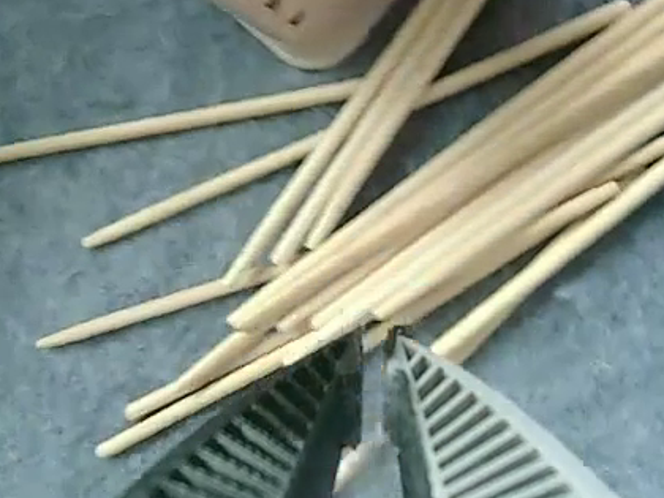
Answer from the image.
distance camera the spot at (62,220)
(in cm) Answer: 27.1 cm.
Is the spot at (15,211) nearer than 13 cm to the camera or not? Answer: Nope.
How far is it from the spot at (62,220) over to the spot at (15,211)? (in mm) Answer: 22 mm.
